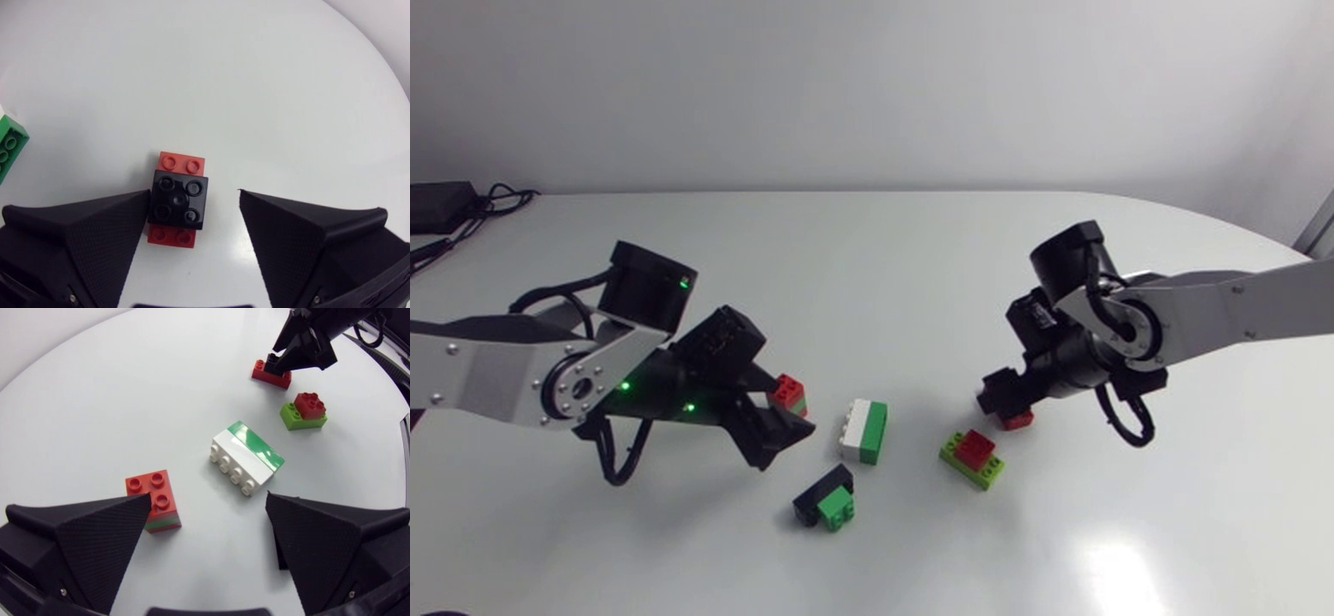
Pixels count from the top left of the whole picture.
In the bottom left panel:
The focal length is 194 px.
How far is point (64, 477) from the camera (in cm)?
18.1
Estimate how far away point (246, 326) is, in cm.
43.6
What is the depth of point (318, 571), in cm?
5.4
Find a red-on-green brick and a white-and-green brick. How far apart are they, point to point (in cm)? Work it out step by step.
Red-on-green brick: pixel (155, 499), depth ≈ 11.9 cm
White-and-green brick: pixel (247, 458), depth ≈ 17.4 cm
Gap across the image ≈ 7.4 cm
Depth gap = 17.4 - 11.9 = 5.5 cm
Total distance = √(gap across the image² + depth gap²) = √(7.4² + 5.5²) = 9.2 cm
